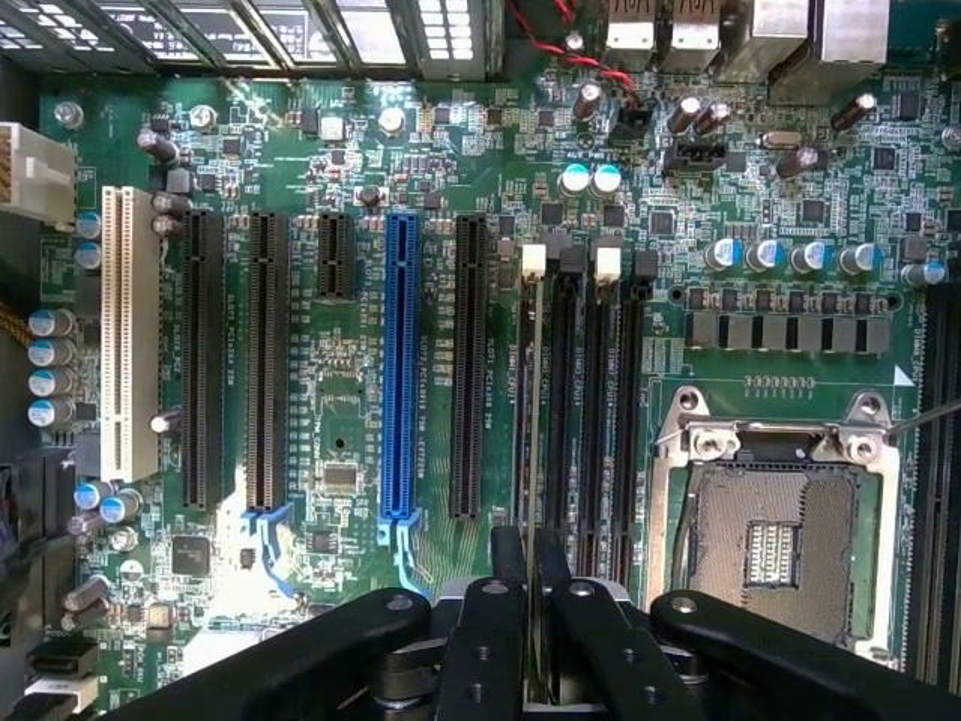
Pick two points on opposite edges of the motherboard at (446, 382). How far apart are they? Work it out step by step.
Real span ≈ 26.4 cm
Endpoints: (72, 393), (921, 370)
Span in pixels = √((921 - 72)² + (393 - 370)²) = 849 px
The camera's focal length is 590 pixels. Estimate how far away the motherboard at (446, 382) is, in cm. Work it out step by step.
Distance = focal length · real span / span in pixels = 590 · 26.4 / 849 = 18.3 cm
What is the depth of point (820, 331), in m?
0.174
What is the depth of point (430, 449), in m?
0.184
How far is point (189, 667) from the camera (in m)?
0.185
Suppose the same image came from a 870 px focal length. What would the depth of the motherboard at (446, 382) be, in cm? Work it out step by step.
Distance = focal length · real span / span in pixels = 870 · 26.4 / 849 = 27.1 cm
